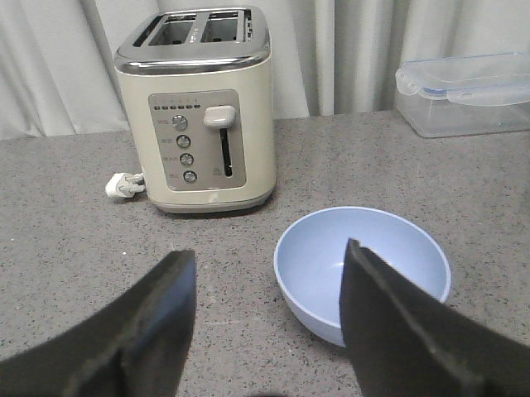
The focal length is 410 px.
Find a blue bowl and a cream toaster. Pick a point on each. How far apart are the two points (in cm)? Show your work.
Blue bowl: at (310, 251), depth ≈ 37.2 cm
Cream toaster: at (194, 66), depth ≈ 35.9 cm
Offset across the image ≈ 19.6 cm
Depth offset = 37.2 - 35.9 = 1.3 cm
Straight-line distance = √(offset across the image² + depth offset²) = √(19.6² + 1.3²) = 19.6 cm
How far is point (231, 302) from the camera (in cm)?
36.4
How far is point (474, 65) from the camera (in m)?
0.61
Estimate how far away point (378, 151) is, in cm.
56.6
